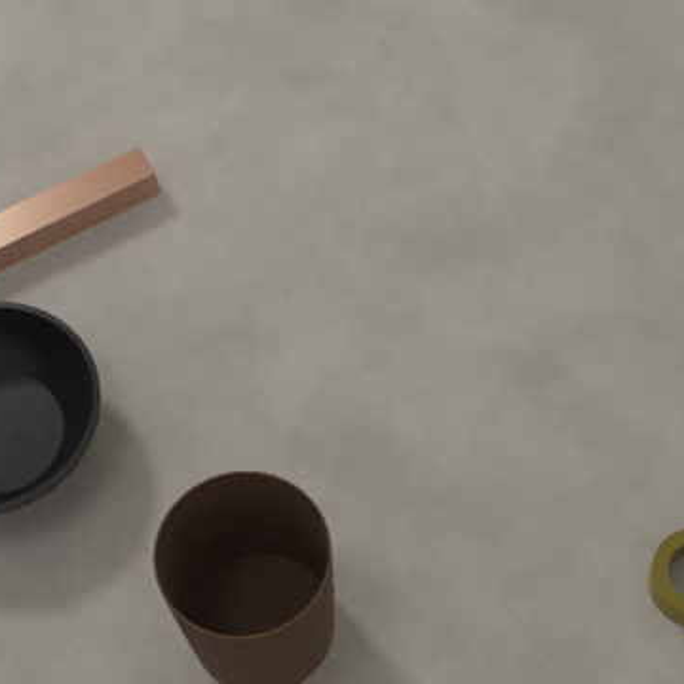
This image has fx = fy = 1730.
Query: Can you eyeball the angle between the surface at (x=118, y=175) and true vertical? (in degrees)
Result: 90°
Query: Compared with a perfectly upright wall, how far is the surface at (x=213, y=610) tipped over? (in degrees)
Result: 90°
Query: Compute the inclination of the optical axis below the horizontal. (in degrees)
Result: 61°
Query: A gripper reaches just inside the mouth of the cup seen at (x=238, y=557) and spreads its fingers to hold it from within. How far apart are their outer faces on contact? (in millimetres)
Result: 83 mm
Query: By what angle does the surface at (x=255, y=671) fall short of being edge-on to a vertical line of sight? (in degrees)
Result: 3°
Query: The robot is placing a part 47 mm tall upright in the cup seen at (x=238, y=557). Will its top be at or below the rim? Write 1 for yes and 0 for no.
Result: 1
